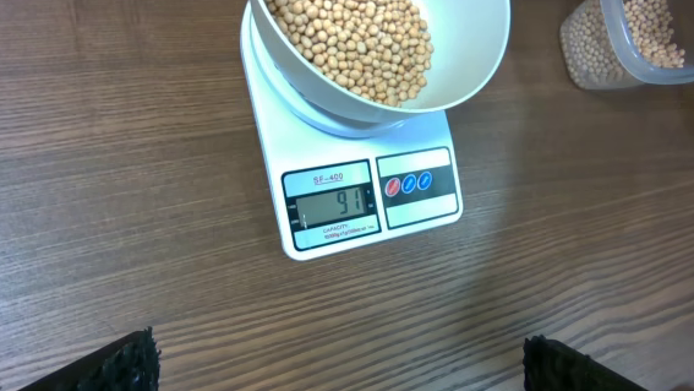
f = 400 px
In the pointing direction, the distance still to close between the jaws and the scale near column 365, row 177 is 8.1 inches.
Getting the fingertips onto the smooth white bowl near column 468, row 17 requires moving 3.2 inches right, 2.9 inches up and 9.4 inches forward.
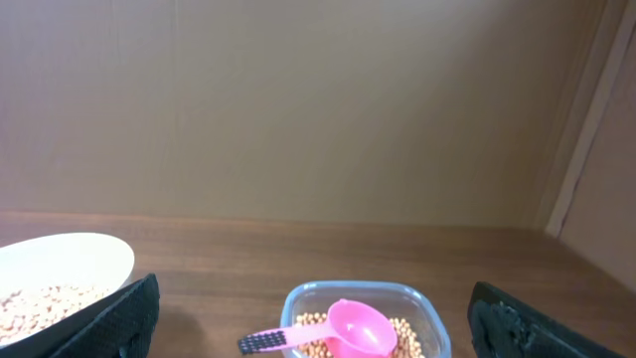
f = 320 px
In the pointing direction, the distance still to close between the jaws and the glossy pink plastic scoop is 6.9 inches.
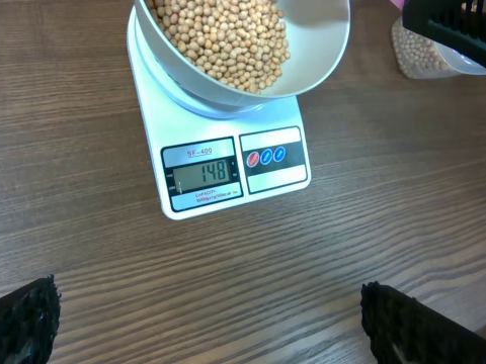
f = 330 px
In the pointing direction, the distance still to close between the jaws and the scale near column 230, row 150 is 8.1 inches.
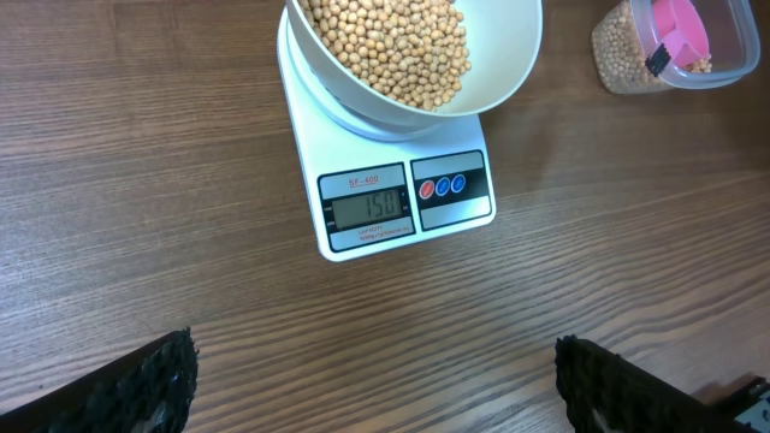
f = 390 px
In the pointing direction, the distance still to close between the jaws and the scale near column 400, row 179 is 8.1 inches.
